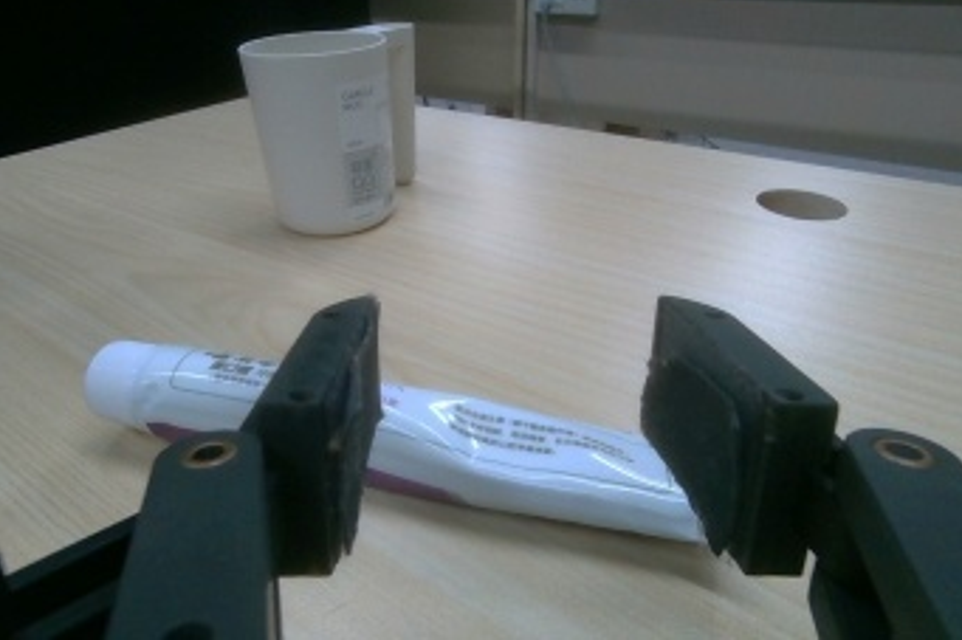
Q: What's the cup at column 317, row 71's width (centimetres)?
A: 6.7 centimetres.
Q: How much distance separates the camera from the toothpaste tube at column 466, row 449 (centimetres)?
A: 17.1 centimetres.
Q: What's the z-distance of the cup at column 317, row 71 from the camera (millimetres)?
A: 291 millimetres.
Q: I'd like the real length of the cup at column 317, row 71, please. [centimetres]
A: 11.5 centimetres.
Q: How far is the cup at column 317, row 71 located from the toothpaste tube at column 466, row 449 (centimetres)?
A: 20.5 centimetres.
